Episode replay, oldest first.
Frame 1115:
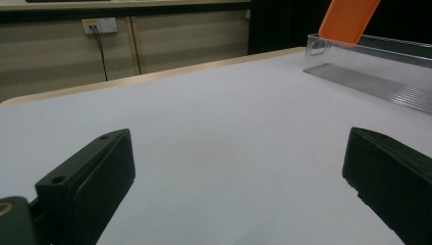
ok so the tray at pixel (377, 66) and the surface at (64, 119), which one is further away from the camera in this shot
The tray at pixel (377, 66).

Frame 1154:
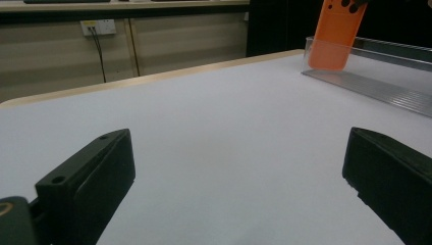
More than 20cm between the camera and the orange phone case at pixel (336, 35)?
Yes.

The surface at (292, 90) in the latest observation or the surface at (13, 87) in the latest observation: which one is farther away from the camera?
The surface at (13, 87) in the latest observation.

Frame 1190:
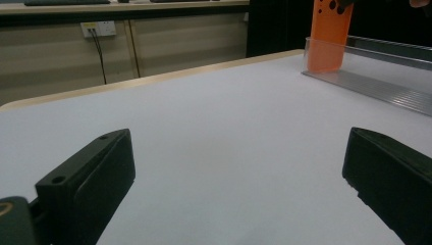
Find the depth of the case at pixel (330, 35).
44.8cm.

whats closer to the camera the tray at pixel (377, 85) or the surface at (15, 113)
The surface at (15, 113).

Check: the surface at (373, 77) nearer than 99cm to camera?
Yes.

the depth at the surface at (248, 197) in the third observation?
19.6cm.

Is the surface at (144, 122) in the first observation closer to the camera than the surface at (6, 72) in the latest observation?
Yes.

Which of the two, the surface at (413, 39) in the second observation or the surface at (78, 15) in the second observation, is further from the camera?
The surface at (78, 15) in the second observation.

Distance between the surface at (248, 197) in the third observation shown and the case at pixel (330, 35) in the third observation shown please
40.7cm.

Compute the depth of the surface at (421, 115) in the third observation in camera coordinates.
32.0cm.

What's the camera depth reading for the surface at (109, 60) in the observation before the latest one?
136.0cm.

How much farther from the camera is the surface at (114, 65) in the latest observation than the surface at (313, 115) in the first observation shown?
107.6cm.

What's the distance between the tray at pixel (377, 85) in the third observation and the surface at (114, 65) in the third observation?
138.9cm.

